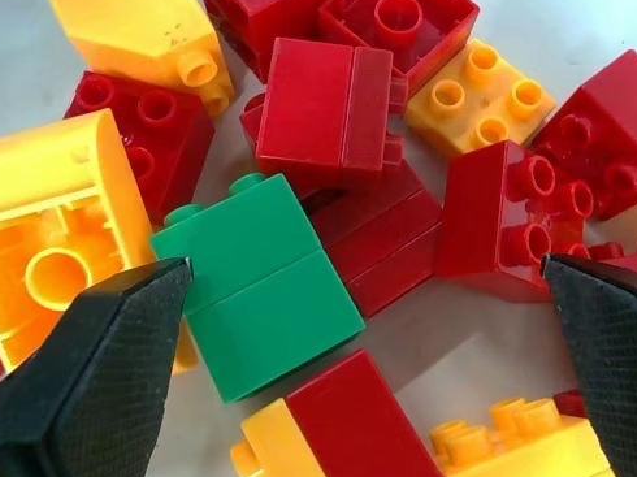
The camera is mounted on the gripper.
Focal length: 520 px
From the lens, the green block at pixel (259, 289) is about 105mm away.
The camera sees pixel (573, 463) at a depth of 98mm.
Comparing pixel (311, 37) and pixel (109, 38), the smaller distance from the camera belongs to pixel (109, 38).
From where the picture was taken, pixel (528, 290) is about 114mm away.
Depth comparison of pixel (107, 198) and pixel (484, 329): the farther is pixel (484, 329).
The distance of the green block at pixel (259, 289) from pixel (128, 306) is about 34mm.
